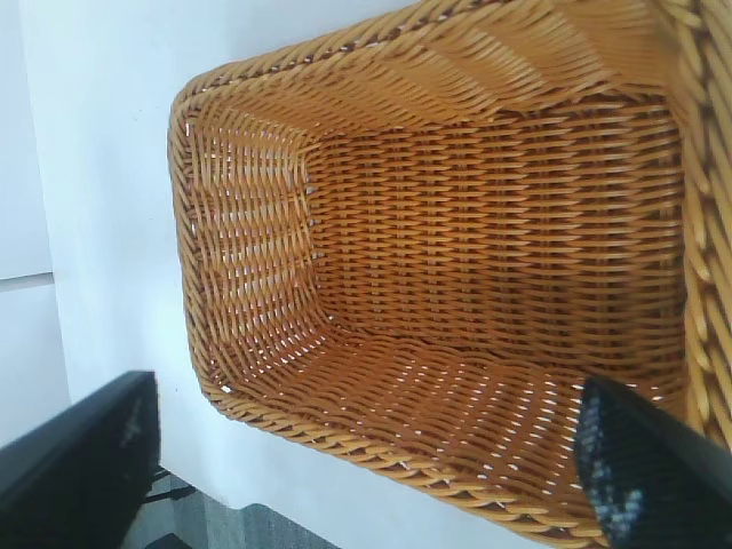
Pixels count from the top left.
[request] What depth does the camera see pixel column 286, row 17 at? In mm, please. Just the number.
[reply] 373
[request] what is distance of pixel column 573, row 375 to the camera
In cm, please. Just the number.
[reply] 27.3
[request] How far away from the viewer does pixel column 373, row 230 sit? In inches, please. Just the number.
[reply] 13.5
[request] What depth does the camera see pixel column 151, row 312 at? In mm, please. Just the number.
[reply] 562
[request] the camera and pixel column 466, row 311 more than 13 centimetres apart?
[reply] yes
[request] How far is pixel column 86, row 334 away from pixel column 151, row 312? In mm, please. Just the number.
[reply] 165
